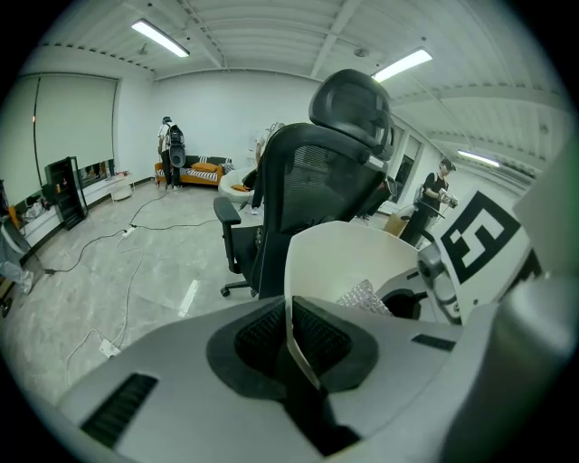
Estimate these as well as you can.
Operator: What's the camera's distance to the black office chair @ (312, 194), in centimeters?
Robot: 35.8cm
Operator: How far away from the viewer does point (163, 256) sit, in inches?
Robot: 40.2in
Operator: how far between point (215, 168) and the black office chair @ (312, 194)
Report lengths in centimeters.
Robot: 291.9cm
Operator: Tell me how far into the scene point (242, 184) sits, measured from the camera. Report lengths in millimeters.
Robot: 2480mm
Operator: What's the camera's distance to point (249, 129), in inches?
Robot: 102.0in
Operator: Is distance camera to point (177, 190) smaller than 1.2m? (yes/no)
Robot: No
